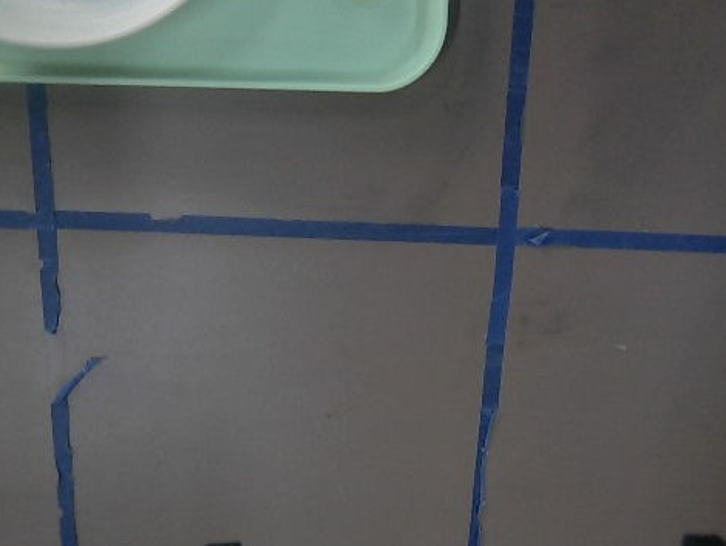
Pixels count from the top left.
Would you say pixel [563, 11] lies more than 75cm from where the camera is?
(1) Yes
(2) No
(2)
